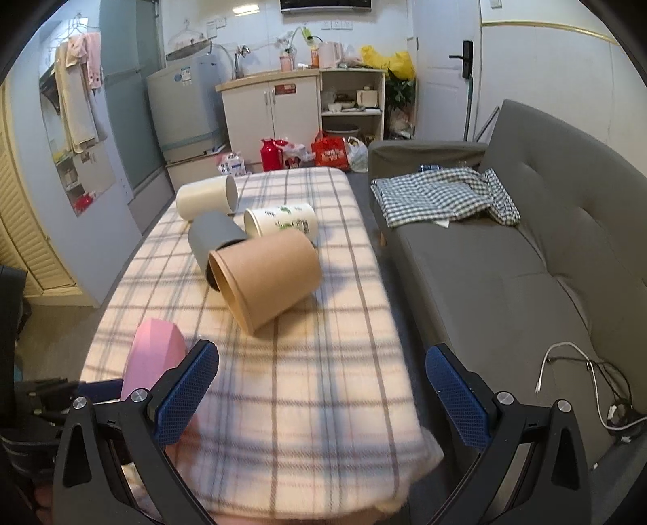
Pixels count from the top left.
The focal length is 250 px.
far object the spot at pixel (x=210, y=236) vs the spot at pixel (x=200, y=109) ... The spot at pixel (x=200, y=109)
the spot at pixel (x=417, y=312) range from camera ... 58.6 cm
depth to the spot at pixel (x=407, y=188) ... 82.5 cm
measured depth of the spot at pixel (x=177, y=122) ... 136.2 cm
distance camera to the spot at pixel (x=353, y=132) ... 172.0 cm
